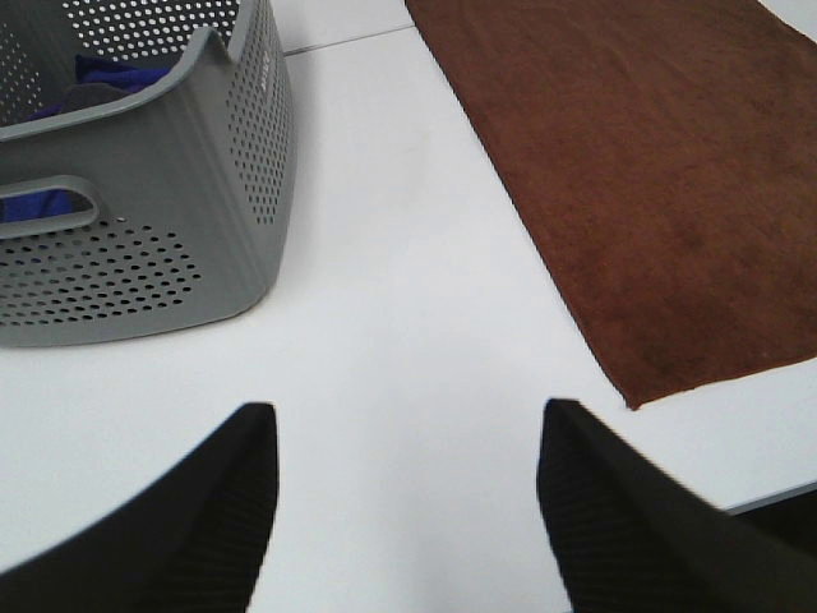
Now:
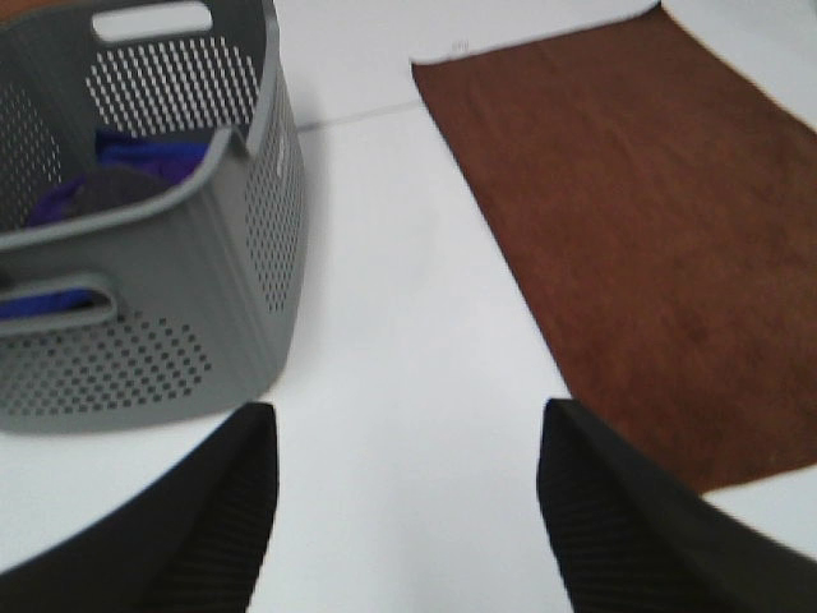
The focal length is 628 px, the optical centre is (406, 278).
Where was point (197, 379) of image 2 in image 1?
[187, 289]
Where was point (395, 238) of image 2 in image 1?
[386, 158]
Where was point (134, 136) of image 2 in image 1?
[115, 60]
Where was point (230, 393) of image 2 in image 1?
[221, 304]
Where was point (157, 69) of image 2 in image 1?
out of view
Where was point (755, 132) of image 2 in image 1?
[755, 45]
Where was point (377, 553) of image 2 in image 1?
[370, 454]
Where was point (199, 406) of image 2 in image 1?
[192, 316]
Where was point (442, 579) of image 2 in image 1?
[434, 475]
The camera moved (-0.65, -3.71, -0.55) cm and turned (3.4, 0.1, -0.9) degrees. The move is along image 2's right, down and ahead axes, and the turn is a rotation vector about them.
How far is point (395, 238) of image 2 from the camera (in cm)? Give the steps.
Same point in image 1: (386, 158)
Lens distortion: small
Without the rotation = (386, 158) rotated by (-3.4, -0.1, 0.9) degrees = (387, 196)
Shift in y = 196 − 238 = -42 px
Pixels from centre = 196 − 278 = -82 px
Depth = (focal length × move down − pixels from centre × move ahead) / shift = (628 × (-3.71) − (-82) × (-0.55)) / (-42) = (-2329.88 − 45.1) / (-42) = -2374.98 / (-42) = 56.5 cm
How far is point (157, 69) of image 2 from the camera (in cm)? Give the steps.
Same point in image 1: out of view, so can't triangulate
Depth by eye ≈ 61.8 cm
